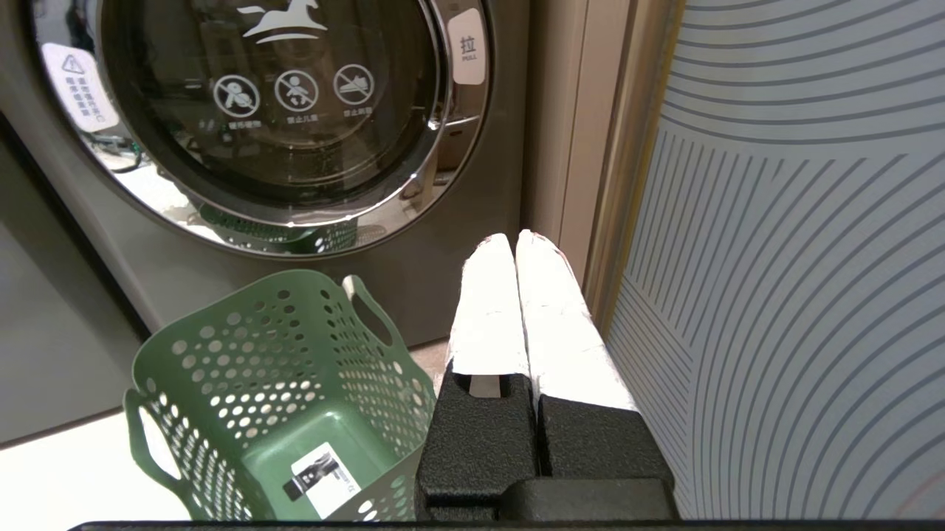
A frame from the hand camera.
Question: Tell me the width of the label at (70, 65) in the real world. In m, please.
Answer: 0.052 m wide.

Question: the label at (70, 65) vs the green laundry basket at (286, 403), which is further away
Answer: The green laundry basket is farther.

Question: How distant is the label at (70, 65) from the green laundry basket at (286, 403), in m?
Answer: It comes to 0.558 m.

